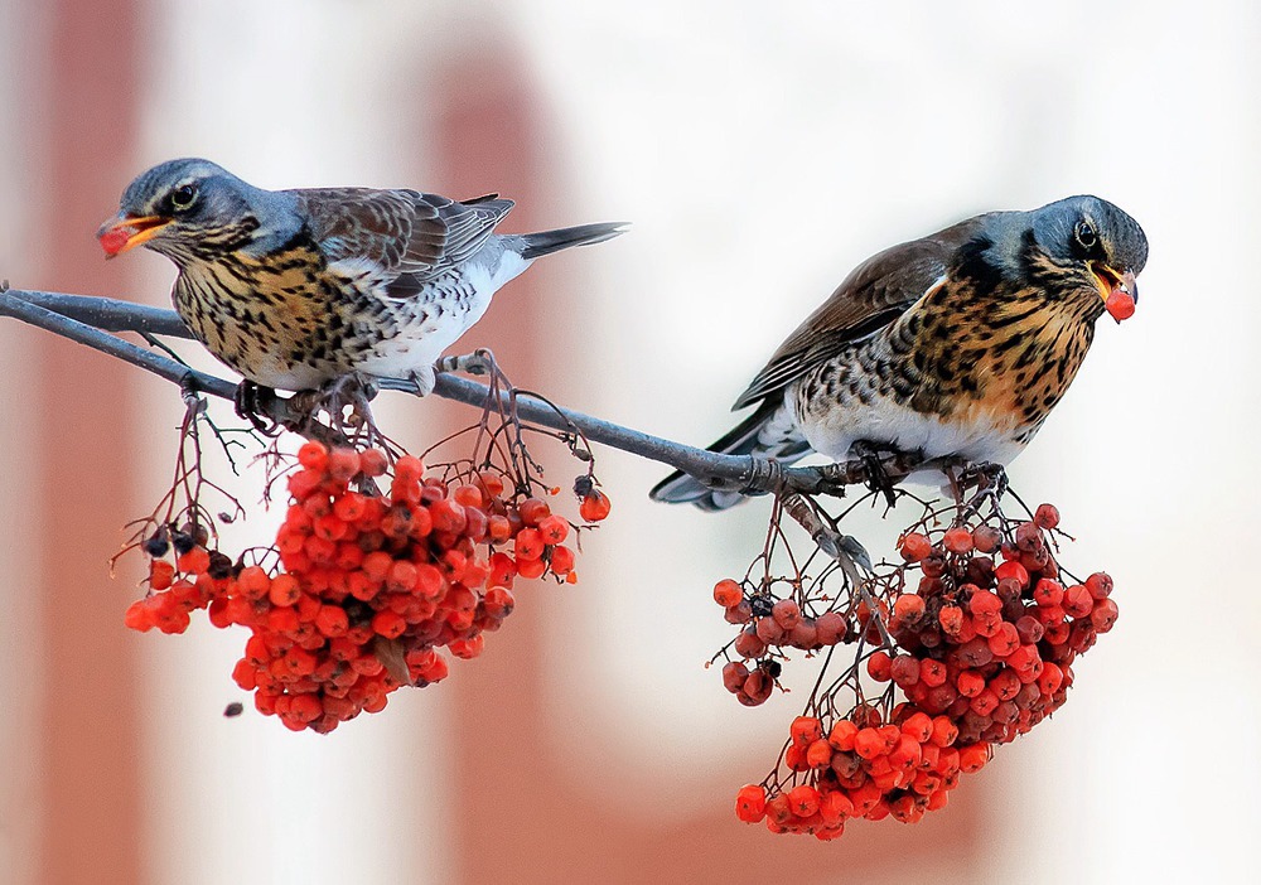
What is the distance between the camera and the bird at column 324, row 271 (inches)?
The depth is 33.3 inches.
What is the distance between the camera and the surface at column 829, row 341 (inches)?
The depth is 41.5 inches.
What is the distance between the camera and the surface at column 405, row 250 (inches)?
The depth is 34.5 inches.
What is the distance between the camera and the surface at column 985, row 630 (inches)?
The depth is 30.3 inches.
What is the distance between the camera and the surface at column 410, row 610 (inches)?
The depth is 27.2 inches.
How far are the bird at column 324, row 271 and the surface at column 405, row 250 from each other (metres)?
Close to 0.046 metres.
